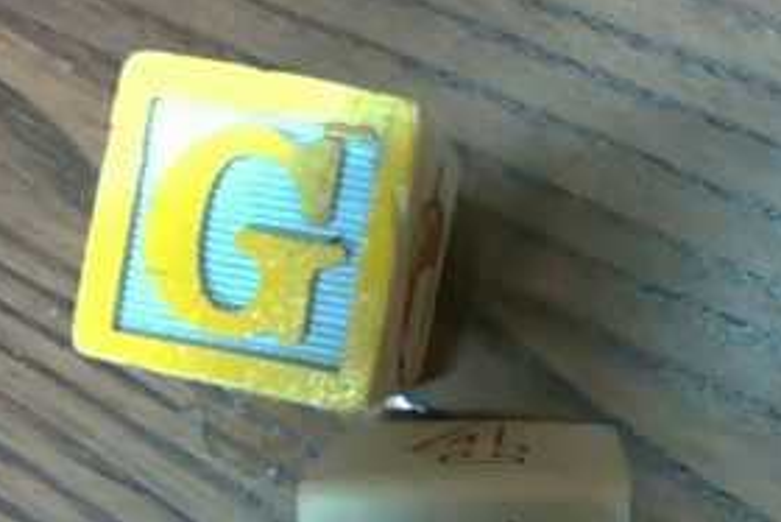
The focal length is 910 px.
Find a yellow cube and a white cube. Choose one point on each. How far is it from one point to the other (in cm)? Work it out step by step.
Yellow cube: at (274, 174), depth ≈ 8.4 cm
White cube: at (461, 515), depth ≈ 8.1 cm
Difference across the image ≈ 3.6 cm
Depth difference = 8.4 - 8.1 = 0.3 cm
Straight-line distance = √(difference across the image² + depth difference²) = √(3.6² + 0.3²) = 3.6 cm
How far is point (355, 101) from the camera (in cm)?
8.3
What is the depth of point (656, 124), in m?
0.111
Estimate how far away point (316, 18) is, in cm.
11.4
